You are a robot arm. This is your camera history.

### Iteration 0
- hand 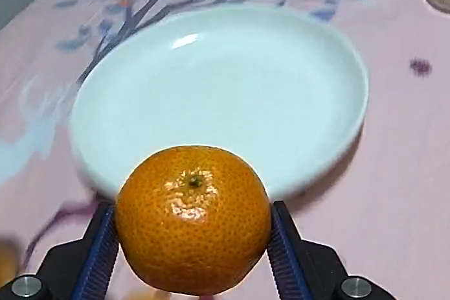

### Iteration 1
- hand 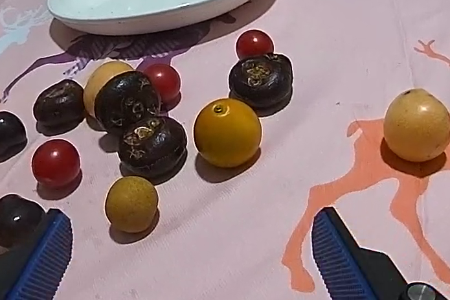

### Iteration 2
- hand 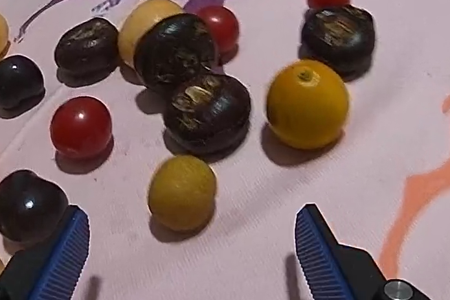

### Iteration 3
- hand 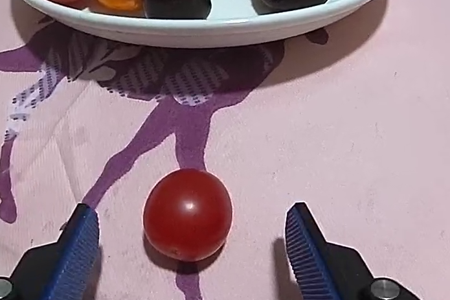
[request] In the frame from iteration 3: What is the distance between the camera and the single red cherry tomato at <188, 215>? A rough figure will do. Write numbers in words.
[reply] Twelve centimetres.
